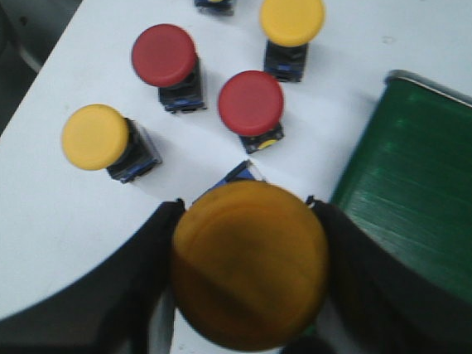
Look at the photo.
Q: Moving from the red button at [164, 51] to the yellow button at [292, 10], does the horizontal pixel coordinate increase?
A: yes
Q: If the red button at [164, 51] were nudged slightly rightward in the image, would it get farther sideways from the yellow button at [292, 10]?
A: no
